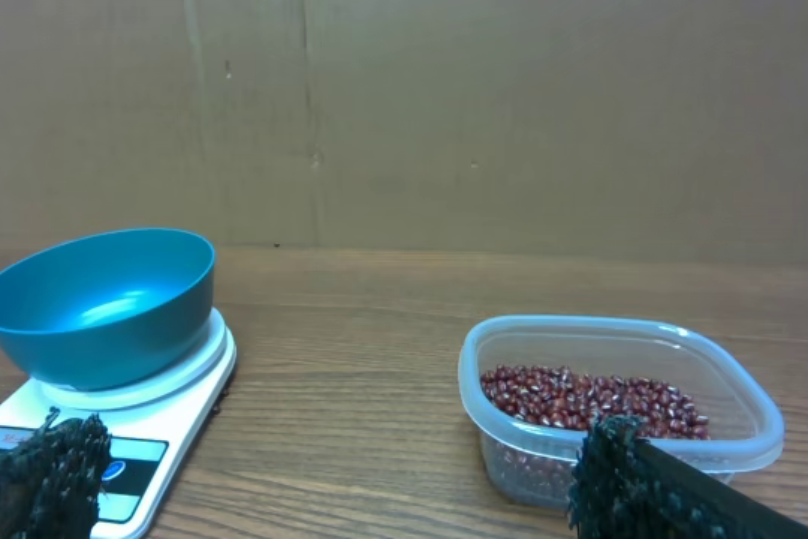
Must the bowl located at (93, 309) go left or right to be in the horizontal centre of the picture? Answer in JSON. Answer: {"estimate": "right"}
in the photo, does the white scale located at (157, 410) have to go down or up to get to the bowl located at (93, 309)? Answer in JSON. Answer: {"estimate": "up"}
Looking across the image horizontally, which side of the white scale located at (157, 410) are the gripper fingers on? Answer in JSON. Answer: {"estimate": "right"}
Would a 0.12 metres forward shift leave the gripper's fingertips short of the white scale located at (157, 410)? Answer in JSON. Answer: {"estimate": true}
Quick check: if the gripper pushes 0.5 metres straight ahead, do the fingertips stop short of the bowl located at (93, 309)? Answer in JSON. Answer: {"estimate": false}
